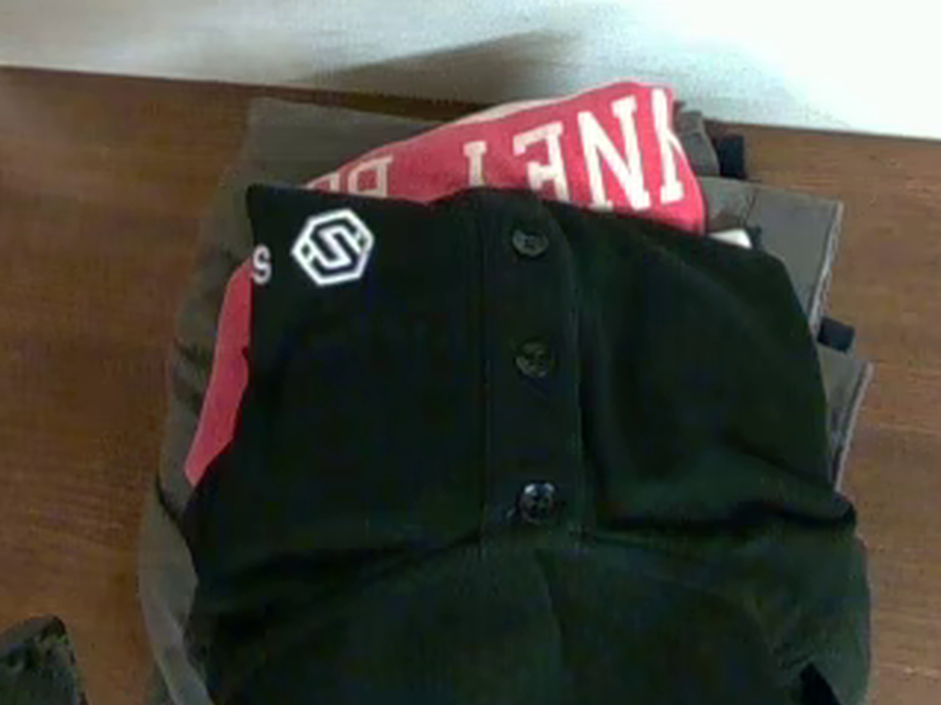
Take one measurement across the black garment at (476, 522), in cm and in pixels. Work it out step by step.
Real span ~ 20.2 cm
Opposite edges: (187, 522), (853, 522)
Span in pixels = 853 - 187 = 666 px
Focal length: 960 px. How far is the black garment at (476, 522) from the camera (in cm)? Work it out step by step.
Depth = focal length * real span / span in pixels = 960 * 20.2 / 666 = 29.1 cm
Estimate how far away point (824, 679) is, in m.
0.32
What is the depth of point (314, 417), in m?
0.28
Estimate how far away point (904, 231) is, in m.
0.46
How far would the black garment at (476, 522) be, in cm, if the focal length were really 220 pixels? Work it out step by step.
Depth = focal length * real span / span in pixels = 220 * 20.2 / 666 = 6.7 cm
